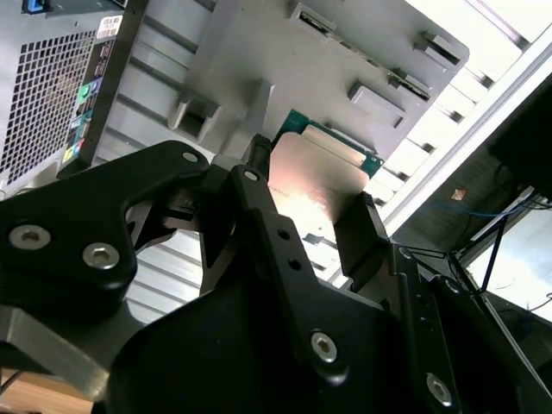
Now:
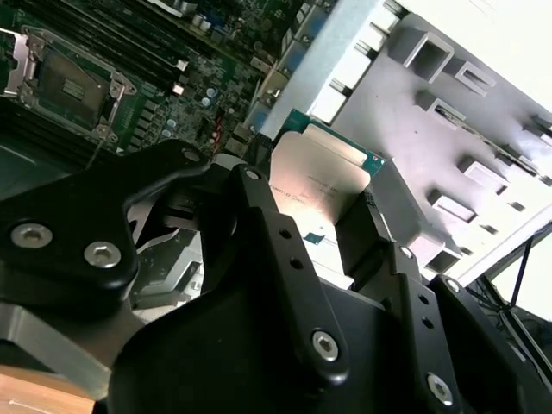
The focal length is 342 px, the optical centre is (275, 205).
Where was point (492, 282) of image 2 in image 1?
[467, 269]
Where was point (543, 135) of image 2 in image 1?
[428, 50]
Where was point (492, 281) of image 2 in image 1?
[467, 268]
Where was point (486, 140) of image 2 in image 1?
[370, 59]
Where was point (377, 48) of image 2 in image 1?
out of view
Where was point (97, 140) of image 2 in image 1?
out of view
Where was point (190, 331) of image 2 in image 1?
on the gripper
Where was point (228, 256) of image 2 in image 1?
on the gripper
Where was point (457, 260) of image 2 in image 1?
hidden
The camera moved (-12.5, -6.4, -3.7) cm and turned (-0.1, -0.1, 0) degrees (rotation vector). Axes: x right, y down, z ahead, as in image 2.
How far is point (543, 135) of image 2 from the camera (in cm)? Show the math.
In image 1: (428, 50)
Lens distortion: small
Without the rotation = (428, 50) rotated by (0.1, 0.1, 0) degrees = (429, 49)
Parallax in x = 429 - 543 = -114 px
Pixels from centre = 429 - 275 = 154 px
Depth = (focal length * move right - pixels from centre * move ahead) / parallax = (342 * (-12.5) - 154 * (-3.7)) / (-114) = (-4275 - (-569.8)) / (-114) = -3705.2 / (-114) = 32.5 cm
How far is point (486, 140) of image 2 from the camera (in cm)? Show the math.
In image 1: (370, 59)
Lens distortion: small
Without the rotation = (370, 59) rotated by (0.1, 0.1, 0) degrees = (371, 58)
Parallax in x = 371 - 486 = -115 px
Pixels from centre = 371 - 275 = 96 px
Depth = (focal length * move right - pixels from centre * move ahead) / parallax = (342 * (-12.5) - 96 * (-3.7)) / (-115) = (-4275 - (-355.2)) / (-115) = -3919.8 / (-115) = 34.1 cm
